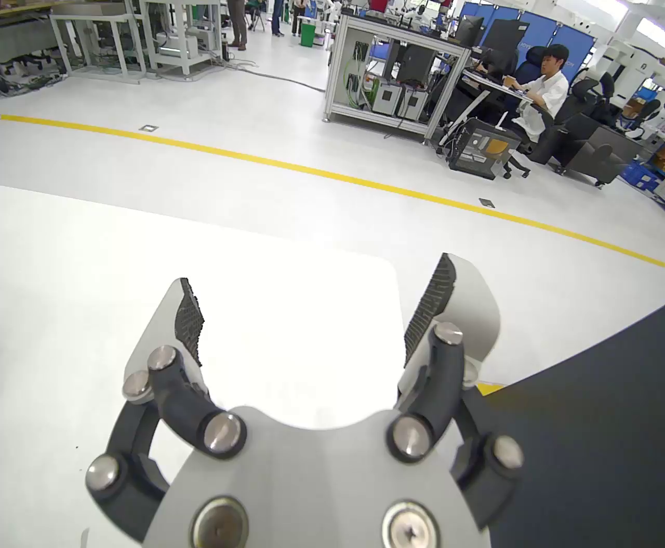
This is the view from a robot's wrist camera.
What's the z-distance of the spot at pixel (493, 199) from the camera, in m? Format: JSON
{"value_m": 2.14}
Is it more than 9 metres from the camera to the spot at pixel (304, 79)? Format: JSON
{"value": false}
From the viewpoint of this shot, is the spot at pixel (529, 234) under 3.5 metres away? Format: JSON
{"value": true}
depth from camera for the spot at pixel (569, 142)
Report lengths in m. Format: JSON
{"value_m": 2.71}
